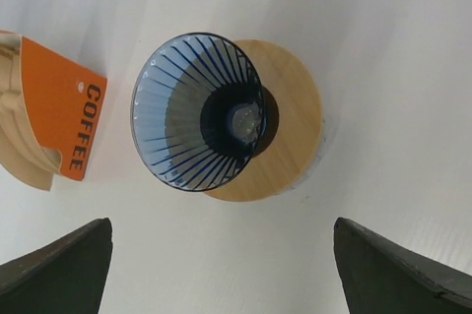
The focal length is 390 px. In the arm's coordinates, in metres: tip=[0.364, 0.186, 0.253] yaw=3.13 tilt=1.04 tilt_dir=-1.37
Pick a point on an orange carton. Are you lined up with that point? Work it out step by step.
Orange carton: at (36, 115)
Where the gripper would land if lowered vertically: (306, 227)
Error right in the image: about -0.230 m
Error up in the image: about 0.105 m
Image right, in the arm's axes = (cos(yaw), sin(yaw)) = (cos(3.13), sin(3.13)) = (-1.000, 0.012)
Image up, in the arm's axes = (-sin(yaw), cos(yaw)) = (-0.012, -1.000)
Move = error right * image right + error up * image up = -0.230 * (-1.000, 0.012) + 0.105 * (-0.012, -1.000) = (0.229, -0.108) m
Target = tip + move = (0.364, 0.186) + (0.229, -0.108) = (0.593, 0.078) m
Distance to move = sqrt(0.229^2 + (-0.108)^2) = 0.253 m
Lined up (within 0.02 m)? 0.253 >= 0.02, so no
